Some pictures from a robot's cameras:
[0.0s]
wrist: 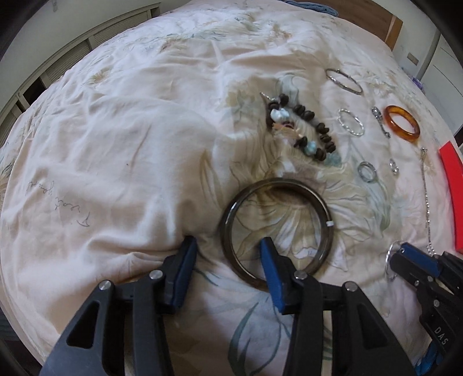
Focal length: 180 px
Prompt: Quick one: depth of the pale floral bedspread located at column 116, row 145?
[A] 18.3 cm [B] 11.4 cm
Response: B

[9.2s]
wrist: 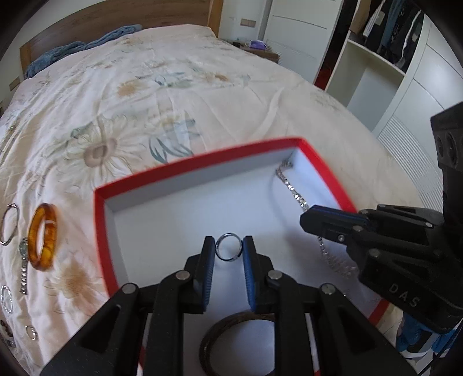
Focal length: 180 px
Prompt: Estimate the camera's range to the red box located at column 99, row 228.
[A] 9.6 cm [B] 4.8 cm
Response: A

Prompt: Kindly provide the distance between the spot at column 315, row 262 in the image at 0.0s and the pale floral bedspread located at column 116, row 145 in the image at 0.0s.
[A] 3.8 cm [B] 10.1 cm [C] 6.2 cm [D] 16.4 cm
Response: D

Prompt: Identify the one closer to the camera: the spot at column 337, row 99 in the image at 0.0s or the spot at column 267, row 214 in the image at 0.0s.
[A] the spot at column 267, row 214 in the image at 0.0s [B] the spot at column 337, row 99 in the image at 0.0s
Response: A

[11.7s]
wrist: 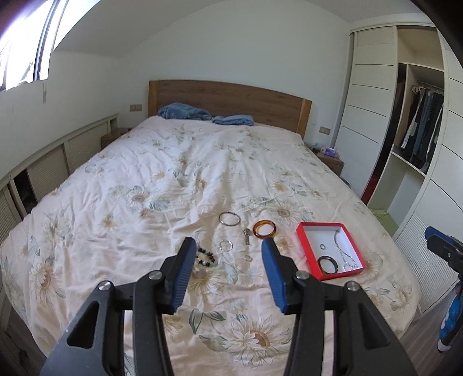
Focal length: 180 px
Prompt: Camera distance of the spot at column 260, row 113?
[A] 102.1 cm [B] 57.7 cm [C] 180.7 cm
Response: C

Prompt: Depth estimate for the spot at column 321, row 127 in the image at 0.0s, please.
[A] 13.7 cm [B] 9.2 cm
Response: A

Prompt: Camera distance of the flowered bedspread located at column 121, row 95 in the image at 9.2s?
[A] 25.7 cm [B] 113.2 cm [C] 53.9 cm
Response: A

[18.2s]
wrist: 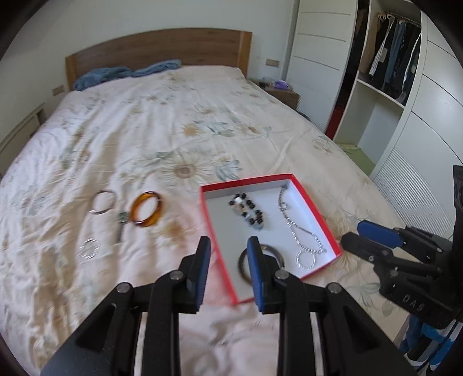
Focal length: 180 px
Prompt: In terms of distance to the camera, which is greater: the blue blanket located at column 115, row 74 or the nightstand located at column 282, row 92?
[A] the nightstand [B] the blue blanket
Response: A

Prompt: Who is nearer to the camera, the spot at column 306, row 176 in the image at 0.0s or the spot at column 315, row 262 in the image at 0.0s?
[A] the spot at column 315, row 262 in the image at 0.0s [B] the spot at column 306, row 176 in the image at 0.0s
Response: A

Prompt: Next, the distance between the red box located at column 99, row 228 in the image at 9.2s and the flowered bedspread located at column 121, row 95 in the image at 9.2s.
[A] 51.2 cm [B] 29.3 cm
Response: B

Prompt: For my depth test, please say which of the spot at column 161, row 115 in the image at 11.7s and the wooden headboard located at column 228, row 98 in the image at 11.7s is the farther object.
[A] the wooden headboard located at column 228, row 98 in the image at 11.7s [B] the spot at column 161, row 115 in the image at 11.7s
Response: A

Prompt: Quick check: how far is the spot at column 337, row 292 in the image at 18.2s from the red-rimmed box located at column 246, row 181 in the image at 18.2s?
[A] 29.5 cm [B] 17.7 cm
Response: A

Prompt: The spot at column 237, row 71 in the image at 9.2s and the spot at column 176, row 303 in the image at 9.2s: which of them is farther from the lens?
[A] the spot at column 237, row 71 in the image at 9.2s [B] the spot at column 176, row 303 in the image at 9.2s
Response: A

